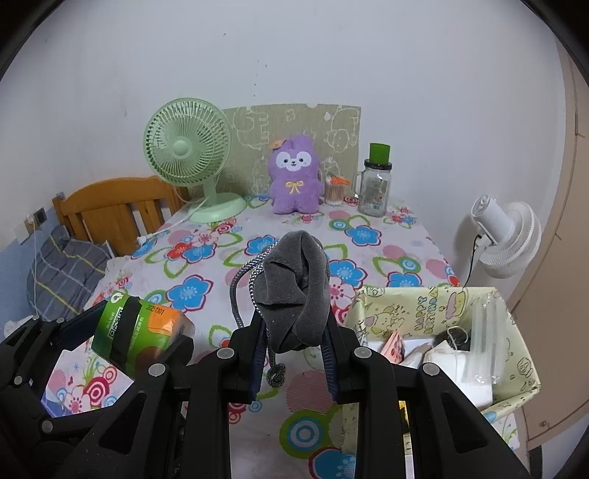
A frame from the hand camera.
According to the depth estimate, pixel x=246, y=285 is 37.3 cm from the camera.
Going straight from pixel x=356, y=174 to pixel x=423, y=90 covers 36.5 cm.
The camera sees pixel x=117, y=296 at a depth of 12.6 cm.
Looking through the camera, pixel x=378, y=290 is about 21.7 cm away.
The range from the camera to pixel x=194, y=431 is 4.2 cm.
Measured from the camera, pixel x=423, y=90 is 46.5 cm away.
